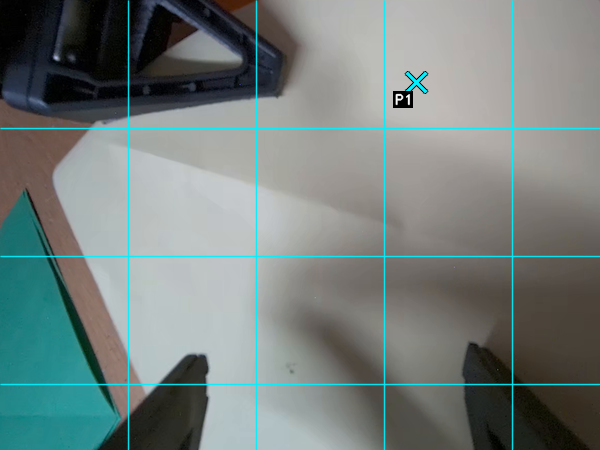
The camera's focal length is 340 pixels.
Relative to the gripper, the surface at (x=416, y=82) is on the right.
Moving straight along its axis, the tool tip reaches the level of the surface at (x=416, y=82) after 0.060 metres.
